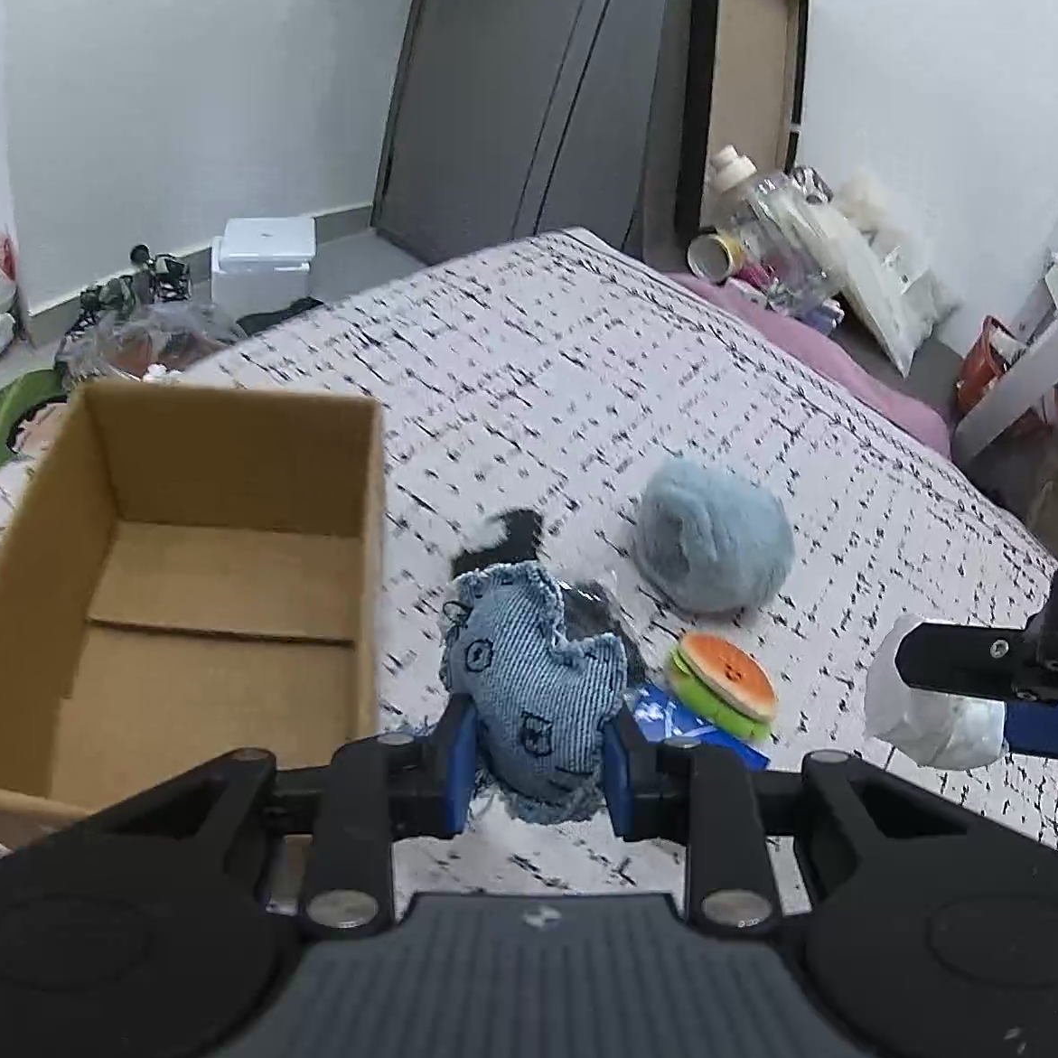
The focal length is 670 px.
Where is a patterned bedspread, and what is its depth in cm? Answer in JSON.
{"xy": [535, 374], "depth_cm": 49.3}
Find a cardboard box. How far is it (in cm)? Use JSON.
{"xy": [178, 598], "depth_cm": 30.1}
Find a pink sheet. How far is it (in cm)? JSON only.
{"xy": [916, 415], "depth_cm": 62.6}
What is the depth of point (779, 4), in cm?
70.4
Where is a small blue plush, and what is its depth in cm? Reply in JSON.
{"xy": [716, 541], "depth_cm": 33.8}
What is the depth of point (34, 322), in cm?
97.7
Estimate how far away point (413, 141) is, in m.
1.378
